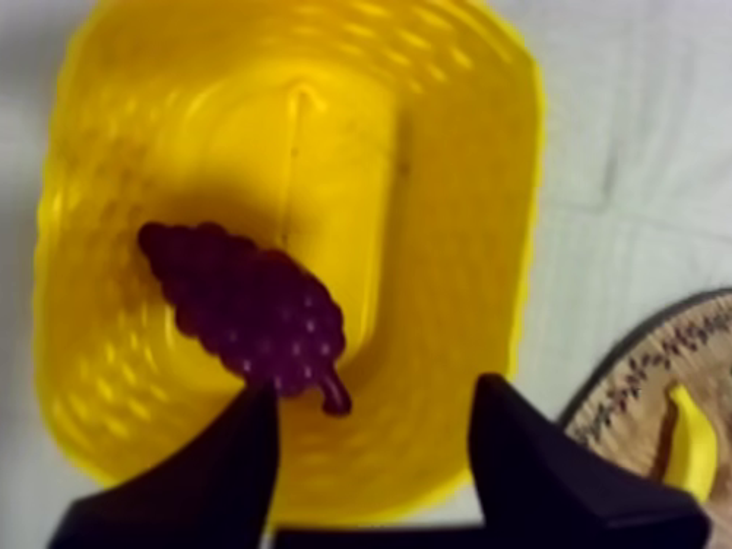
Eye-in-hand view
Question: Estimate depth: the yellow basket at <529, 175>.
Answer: 21.0 centimetres

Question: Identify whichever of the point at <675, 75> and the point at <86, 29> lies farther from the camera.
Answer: The point at <675, 75>

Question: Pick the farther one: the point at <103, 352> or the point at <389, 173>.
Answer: The point at <389, 173>

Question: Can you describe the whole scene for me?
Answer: The view looks down past two dark gripper fingers at a yellow basket with a bunch of purple toy grapes inside. At the lower right, part of a round, brownish plate with a dark patterned rim is visible, with a yellow banana-shaped object on it. Both rest on a pale, whitish surface.

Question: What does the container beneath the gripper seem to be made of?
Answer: It seems to be made of plastic.

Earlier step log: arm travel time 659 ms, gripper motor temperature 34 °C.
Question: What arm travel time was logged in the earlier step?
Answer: The logged arm travel time was 659 ms.

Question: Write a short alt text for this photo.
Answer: A robot gripper above a yellow basket holding a toy bunch of purple grapes, with a patterned round plate nearby.

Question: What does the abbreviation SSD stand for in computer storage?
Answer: Solid-state drive

